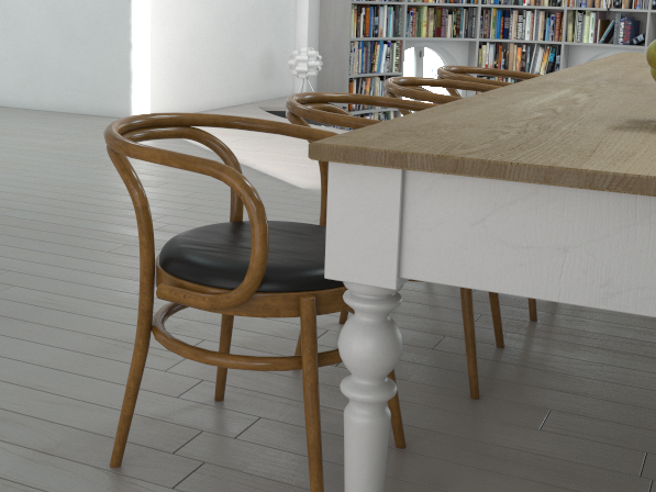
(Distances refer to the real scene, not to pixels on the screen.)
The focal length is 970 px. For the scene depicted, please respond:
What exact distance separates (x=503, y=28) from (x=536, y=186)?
1006 cm

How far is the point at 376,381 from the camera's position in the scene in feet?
4.90

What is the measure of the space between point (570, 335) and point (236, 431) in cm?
122

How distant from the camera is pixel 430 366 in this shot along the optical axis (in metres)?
2.75

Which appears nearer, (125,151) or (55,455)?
(125,151)

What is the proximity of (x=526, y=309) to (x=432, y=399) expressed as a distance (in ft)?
2.87

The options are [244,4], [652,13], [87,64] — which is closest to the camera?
[87,64]

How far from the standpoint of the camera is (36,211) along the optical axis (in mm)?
4410

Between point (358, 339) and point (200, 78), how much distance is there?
23.0ft

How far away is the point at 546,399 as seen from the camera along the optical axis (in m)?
2.56

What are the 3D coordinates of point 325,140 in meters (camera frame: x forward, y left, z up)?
(1.41, 0.00, 0.15)

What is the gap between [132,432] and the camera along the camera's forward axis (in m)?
2.28

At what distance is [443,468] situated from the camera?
7.12ft

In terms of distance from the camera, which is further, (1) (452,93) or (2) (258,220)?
(1) (452,93)

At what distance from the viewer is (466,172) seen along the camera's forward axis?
1303 millimetres

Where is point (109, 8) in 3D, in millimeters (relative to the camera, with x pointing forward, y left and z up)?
(7520, 1722, 1871)

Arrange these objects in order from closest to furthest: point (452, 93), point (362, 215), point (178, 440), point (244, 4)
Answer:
point (362, 215)
point (178, 440)
point (452, 93)
point (244, 4)

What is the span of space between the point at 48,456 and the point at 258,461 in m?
0.46

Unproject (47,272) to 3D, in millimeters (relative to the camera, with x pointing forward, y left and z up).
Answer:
(3480, 1004, -96)

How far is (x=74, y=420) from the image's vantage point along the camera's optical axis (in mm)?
2326

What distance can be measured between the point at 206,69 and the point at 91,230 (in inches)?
173

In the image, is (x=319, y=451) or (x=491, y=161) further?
(x=319, y=451)

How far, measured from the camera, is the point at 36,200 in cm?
463
